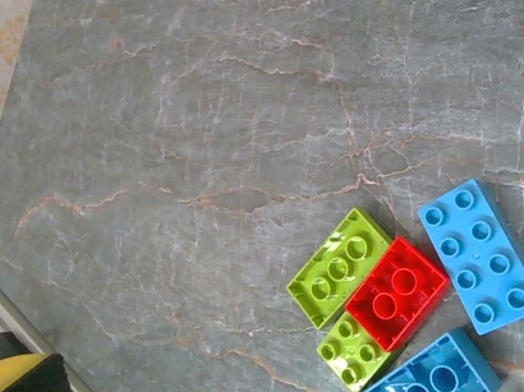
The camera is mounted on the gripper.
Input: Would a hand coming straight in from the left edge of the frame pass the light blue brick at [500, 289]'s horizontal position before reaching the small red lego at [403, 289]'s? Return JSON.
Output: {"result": "no"}
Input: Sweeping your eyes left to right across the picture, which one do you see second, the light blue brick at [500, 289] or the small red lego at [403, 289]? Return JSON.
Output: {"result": "the light blue brick"}
